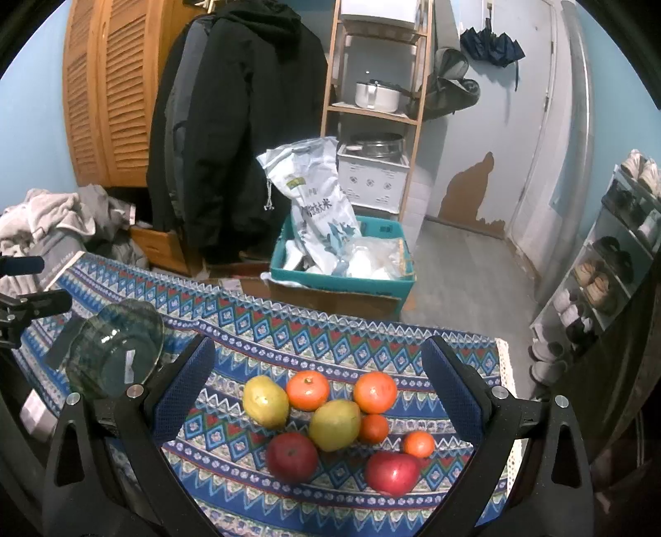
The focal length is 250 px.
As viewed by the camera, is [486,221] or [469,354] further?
[486,221]

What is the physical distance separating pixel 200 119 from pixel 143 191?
2.292 ft

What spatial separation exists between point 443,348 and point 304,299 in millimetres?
548

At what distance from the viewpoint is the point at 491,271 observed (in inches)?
48.16

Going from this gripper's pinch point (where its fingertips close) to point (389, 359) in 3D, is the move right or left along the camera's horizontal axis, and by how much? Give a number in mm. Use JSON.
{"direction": "right", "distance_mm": 119}

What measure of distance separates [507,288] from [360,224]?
3.259 feet

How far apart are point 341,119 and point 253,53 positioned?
49.2 centimetres

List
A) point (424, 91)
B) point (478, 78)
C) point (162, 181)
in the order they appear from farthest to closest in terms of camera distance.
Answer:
point (478, 78) > point (162, 181) > point (424, 91)

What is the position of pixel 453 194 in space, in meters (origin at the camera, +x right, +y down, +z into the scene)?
(0.869, -0.472, 1.452)

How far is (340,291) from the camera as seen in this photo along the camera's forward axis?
60.3cm

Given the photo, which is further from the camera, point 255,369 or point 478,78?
point 478,78

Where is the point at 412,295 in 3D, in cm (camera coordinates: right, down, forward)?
(40.6, 12.3, 105.8)

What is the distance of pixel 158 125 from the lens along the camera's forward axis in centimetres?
54.8

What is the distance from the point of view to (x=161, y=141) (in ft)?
1.864

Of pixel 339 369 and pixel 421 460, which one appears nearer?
pixel 421 460

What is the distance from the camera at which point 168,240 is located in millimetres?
888

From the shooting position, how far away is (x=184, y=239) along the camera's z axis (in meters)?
0.907

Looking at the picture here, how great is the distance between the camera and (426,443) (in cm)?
26.6

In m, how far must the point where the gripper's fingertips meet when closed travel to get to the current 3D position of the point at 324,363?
0.299

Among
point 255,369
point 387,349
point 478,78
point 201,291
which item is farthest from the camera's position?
point 478,78

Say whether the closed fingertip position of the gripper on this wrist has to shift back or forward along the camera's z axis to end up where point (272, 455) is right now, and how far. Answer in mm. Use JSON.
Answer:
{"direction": "forward", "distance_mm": 112}

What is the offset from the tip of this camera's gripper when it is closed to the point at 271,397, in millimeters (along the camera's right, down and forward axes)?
(-64, 132, 168)

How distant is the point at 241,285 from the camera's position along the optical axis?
818mm

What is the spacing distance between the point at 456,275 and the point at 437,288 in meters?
0.187

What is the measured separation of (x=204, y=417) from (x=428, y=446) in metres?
0.319

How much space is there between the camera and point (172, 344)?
385mm

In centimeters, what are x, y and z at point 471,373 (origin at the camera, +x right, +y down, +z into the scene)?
(5.5, 3.8, 7.4)
